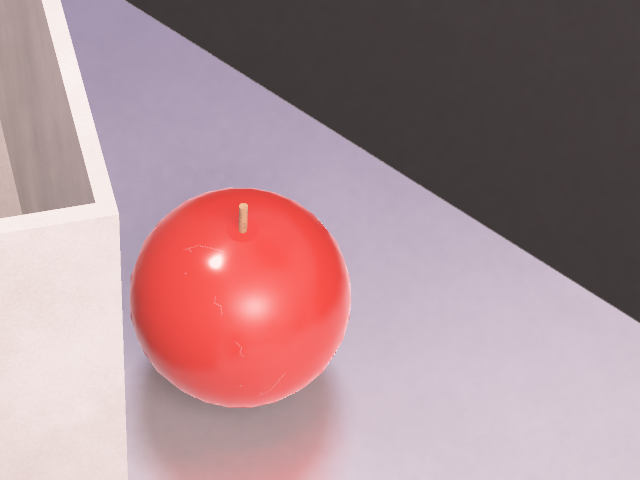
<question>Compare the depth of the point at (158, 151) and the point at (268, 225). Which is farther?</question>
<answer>The point at (158, 151).</answer>
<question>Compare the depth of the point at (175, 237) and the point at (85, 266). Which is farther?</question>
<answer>The point at (175, 237).</answer>
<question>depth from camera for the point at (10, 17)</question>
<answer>Approximately 23.2 in.</answer>
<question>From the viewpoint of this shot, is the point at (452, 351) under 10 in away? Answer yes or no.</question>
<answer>No.</answer>
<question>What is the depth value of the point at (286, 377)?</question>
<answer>Approximately 23.6 in.</answer>
